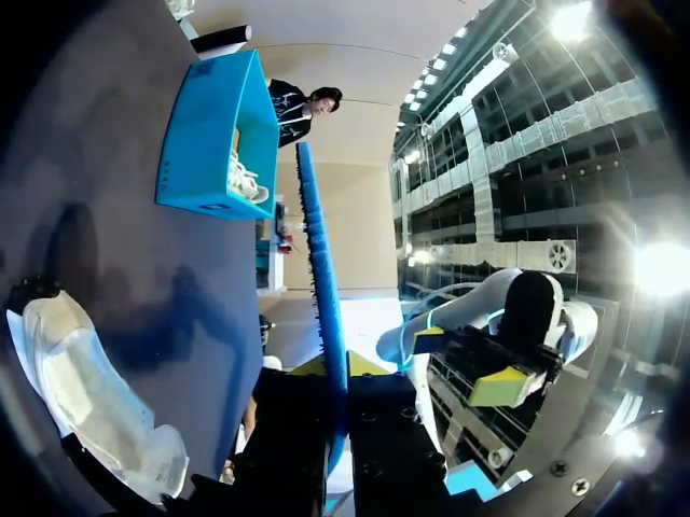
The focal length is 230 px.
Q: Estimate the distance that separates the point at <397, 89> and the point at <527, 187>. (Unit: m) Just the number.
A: 3.47
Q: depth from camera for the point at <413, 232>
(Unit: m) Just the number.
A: 7.04
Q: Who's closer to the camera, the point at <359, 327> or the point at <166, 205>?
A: point at <166, 205>
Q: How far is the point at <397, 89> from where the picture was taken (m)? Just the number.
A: 1.68
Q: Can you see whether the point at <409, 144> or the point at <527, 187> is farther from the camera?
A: point at <409, 144>
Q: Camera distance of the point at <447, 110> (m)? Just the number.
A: 4.54
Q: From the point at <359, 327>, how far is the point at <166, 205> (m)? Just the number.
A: 1.88
